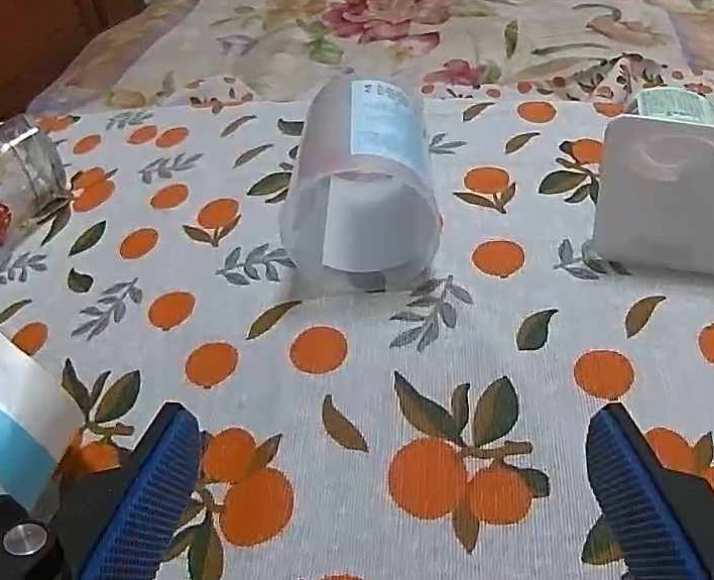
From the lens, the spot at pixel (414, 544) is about 172 mm away.
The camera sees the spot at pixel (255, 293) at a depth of 254 mm.
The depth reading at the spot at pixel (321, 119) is 247 mm.
